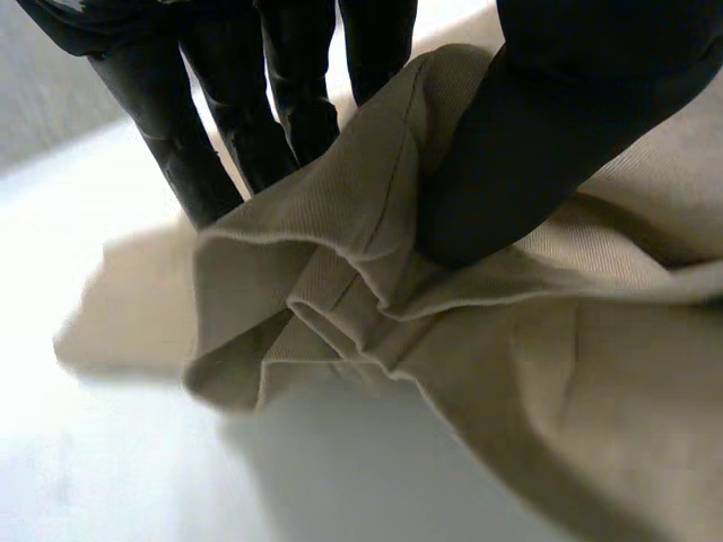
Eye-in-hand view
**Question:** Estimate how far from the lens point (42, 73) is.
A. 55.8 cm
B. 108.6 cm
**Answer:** A

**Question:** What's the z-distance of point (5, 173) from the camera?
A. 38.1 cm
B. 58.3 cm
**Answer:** B

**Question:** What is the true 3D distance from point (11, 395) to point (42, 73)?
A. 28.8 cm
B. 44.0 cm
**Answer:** B

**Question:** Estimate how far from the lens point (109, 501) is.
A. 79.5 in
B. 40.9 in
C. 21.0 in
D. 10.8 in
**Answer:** D

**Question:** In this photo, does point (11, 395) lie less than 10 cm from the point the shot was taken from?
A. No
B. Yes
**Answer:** A

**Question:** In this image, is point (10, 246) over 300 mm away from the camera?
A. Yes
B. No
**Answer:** A

